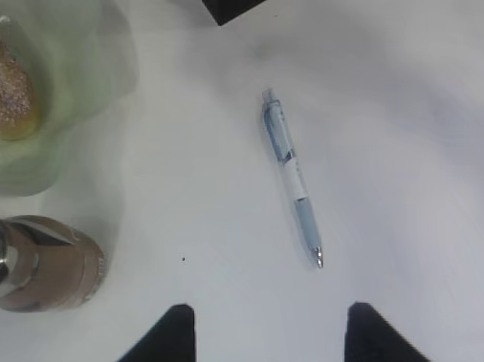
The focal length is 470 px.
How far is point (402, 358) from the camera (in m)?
0.09
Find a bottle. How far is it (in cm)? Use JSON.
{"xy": [27, 263], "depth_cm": 23.6}
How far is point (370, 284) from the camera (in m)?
0.36
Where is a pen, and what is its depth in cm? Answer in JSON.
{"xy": [275, 123], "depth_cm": 37.3}
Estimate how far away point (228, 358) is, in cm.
34.6
